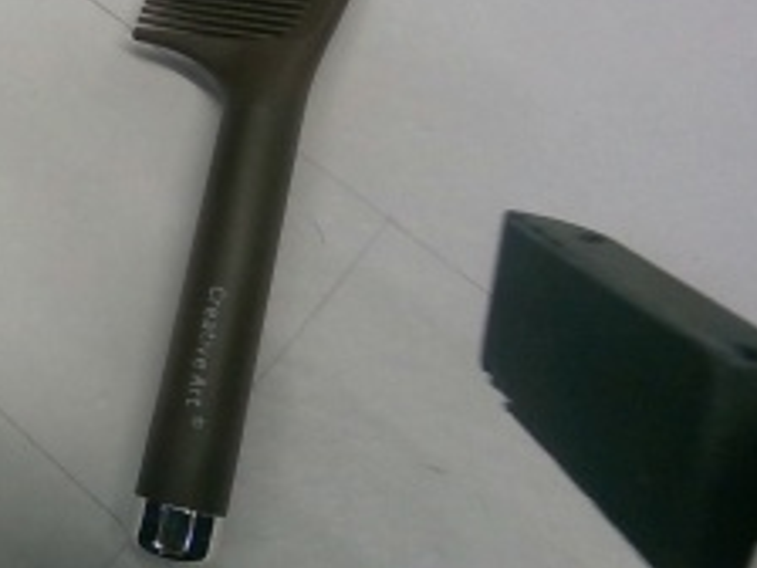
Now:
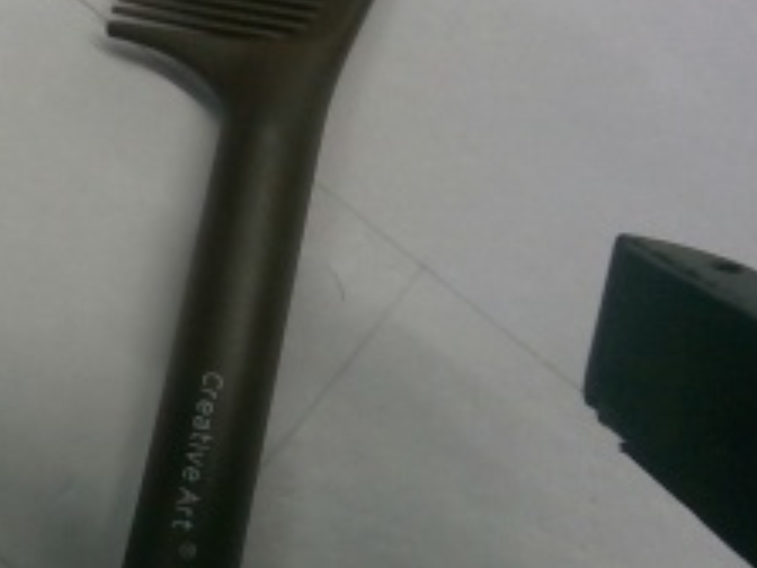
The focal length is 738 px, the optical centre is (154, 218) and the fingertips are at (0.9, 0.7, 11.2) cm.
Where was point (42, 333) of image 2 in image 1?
[82, 273]
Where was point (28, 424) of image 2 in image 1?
[70, 346]
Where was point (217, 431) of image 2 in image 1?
[221, 331]
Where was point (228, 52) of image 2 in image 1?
[229, 48]
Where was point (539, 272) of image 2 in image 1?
[483, 223]
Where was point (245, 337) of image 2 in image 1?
[242, 261]
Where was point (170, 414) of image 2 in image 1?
[184, 320]
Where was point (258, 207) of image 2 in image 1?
[252, 165]
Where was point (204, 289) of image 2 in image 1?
[210, 226]
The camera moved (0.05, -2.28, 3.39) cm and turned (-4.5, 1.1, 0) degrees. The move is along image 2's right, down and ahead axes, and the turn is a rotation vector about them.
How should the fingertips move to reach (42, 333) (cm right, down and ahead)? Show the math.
Same point in image 1: (82, 273)
Lens distortion: small
Corrected for the turn = (82, 273) rotated by (4.5, -1.1, 0) degrees = (68, 215)
Parallax in y = 215 − 333 = -118 px
Pixels from centre = 215 − 218 = -3 px
Depth = (focal length × move down − pixels from centre × move ahead) / parallax = (738 × (-2.28) − (-3) × 3.39) / (-118) = (-1682.64 − (-10.17)) / (-118) = -1672.47 / (-118) = 14.2 cm
Right of the camera = (x − centre x) × depth / focal length = (42 − 154) × 14.2 / 738 = -2.2 cm
Down from the camera = (y − centre y) × depth / focal length = (333 − 218) × 14.2 / 738 = 2.2 cm
From the fingertips = (right, down, depth) − fingertips = (-2.2, 2.2, 14.2) − (0.9, 0.7, 11.2) = (-3.1, 1.5, 3.0) cm
Between the fingers? no
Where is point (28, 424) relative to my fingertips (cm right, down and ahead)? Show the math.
Same point in image 1: (70, 346)
Lens distortion: small
Corrected for the turn = (70, 346) rotated by (4.5, -1.1, 0) degrees = (57, 287)
Parallax in y = 287 − 424 = -137 px
Pixels from centre = 287 − 218 = 69 px
Depth = (focal length × move down − pixels from centre × move ahead) / parallax = (738 × (-2.28) − 69 × 3.39) / (-137) = (-1682.64 − 233.91) / (-137) = -1916.55 / (-137) = 14.0 cm
Right of the camera = (x − centre x) × depth / focal length = (28 − 154) × 14.0 / 738 = -2.4 cm
Down from the camera = (y − centre y) × depth / focal length = (424 − 218) × 14.0 / 738 = 3.9 cm
From the fingertips = (right, down, depth) − fingertips = (-2.4, 3.9, 14.0) − (0.9, 0.7, 11.2) = (-3.3, 3.2, 2.8) cm
Between the fingers? no
